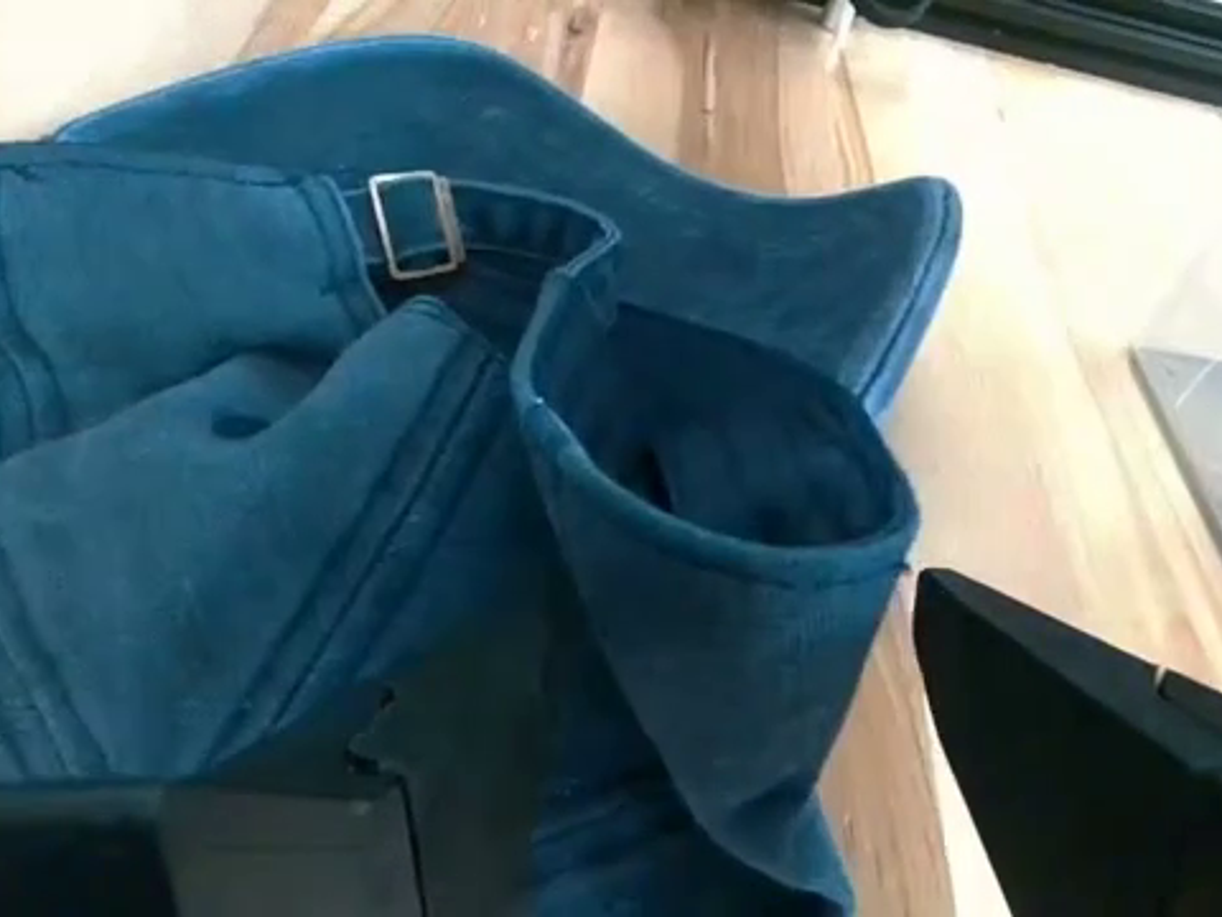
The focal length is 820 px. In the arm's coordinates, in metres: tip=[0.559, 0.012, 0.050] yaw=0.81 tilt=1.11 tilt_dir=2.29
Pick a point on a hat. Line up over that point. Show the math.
Hat: at (230, 434)
Spot straight below the gripper: (686, 745)
Offset right in the picture ≈ -0.081 m
Offset up in the picture ≈ 0.030 m
Picture right, in the arm's axes = (cos(yaw), sin(yaw)) = (cos(0.81), sin(0.81)) = (0.689, 0.724)
Picture up, in the arm's axes = (-sin(yaw), cos(yaw)) = (-0.724, 0.689)
Move = offset right * picture right + offset up * picture up = -0.081 * (0.689, 0.724) + 0.030 * (-0.724, 0.689) = (-0.078, -0.038) m
New position = tip + move = (0.559, 0.012) + (-0.078, -0.038) = (0.481, -0.026) m
Length of the move = sqrt((-0.078)^2 + (-0.038)^2) = 0.087 m
Lined up already (within 0.02 m)? 0.087 >= 0.02, so no
